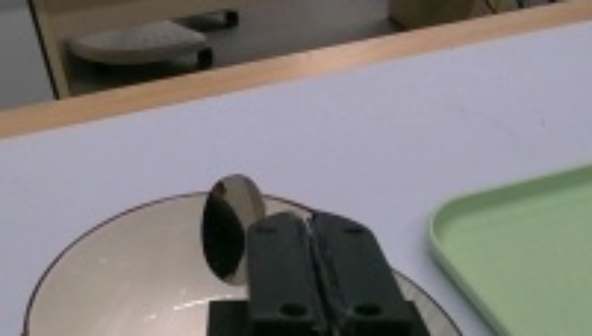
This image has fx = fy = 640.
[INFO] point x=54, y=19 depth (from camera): 140.5cm
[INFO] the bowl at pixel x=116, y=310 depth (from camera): 23.2cm
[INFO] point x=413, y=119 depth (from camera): 44.9cm
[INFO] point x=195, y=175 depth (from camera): 39.7cm
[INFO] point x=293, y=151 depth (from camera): 41.6cm
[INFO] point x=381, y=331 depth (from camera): 8.0cm
